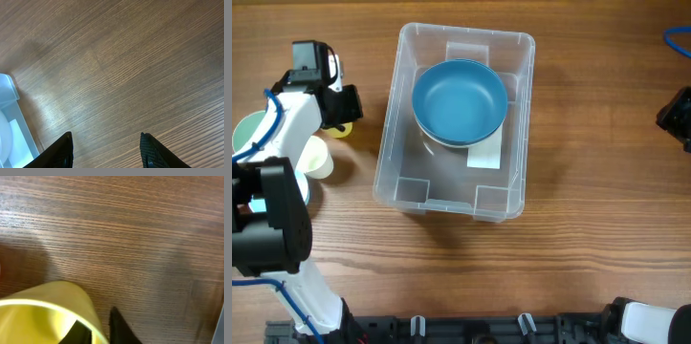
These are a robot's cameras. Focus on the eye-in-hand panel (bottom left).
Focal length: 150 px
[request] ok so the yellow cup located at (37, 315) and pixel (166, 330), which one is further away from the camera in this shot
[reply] Pixel (166, 330)
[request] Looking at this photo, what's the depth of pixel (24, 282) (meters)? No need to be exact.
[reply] 0.13 meters
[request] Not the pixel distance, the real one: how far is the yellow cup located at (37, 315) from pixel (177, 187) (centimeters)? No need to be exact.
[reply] 18 centimeters
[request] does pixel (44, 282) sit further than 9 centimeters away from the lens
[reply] Yes
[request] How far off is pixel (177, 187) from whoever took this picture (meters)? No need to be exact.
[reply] 0.15 meters
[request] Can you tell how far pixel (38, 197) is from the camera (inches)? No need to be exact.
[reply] 5 inches
